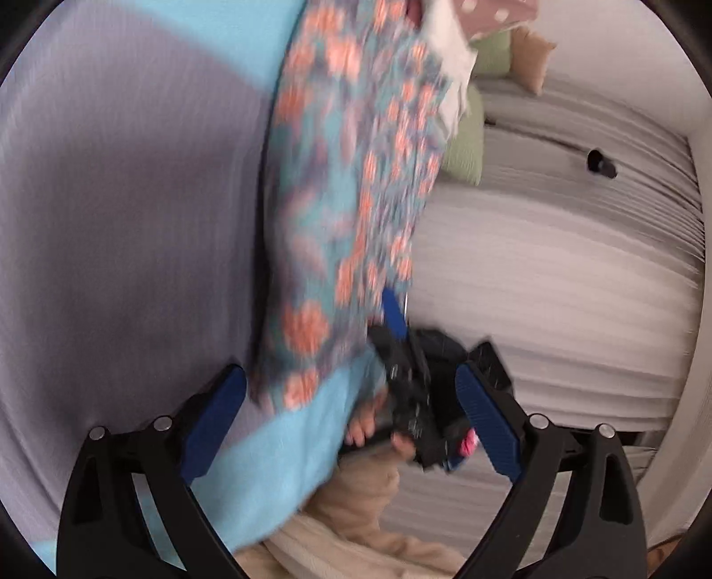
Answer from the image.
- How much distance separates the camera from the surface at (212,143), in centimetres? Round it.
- Close to 8 centimetres.
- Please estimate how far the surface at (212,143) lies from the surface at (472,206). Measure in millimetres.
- My estimate is 1315 millimetres.
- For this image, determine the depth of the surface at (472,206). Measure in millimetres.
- 1184 millimetres from the camera.
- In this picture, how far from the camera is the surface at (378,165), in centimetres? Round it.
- About 17 centimetres from the camera.
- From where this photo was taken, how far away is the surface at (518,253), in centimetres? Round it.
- It's about 111 centimetres away.
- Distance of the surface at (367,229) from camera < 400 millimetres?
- Yep.
